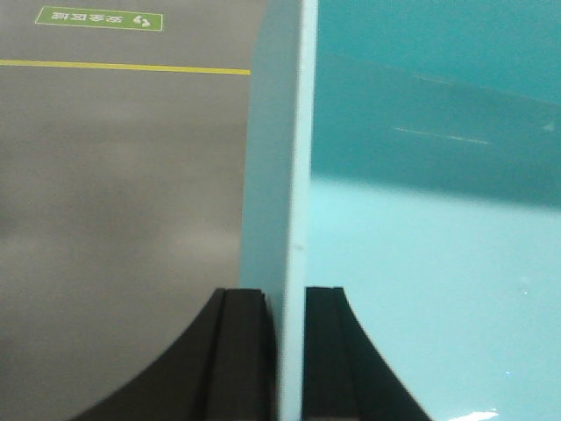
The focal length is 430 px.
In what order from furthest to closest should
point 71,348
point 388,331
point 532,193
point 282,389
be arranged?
point 71,348 > point 532,193 > point 388,331 > point 282,389

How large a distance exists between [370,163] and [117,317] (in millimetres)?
1271

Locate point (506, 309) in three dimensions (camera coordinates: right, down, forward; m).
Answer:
(0.118, 0.059, 0.219)

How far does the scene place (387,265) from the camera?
0.653ft

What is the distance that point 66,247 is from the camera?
4.528 ft

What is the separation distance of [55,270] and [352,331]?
1.504m

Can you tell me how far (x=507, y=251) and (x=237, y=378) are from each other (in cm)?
19.6

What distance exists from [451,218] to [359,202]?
49mm

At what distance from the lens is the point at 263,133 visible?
156 mm

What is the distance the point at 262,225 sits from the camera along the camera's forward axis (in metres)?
0.134

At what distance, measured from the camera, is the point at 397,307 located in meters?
0.195

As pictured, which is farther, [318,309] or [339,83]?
[339,83]

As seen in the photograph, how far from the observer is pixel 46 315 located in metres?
1.225

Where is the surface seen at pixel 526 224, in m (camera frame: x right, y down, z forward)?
(0.140, 0.018, 0.239)

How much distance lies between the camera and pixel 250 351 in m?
0.087

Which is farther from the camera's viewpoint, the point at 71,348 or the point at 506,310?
the point at 71,348

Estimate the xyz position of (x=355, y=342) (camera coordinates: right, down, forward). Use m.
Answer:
(0.018, 0.031, 0.089)

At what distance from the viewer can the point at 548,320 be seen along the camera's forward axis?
229mm

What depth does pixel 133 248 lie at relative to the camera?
1.343 meters

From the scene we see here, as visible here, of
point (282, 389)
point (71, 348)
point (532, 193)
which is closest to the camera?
point (282, 389)

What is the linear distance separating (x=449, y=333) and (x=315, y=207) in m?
0.086

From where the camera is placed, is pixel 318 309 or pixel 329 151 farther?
pixel 329 151

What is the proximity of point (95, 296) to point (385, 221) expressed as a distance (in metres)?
1.373
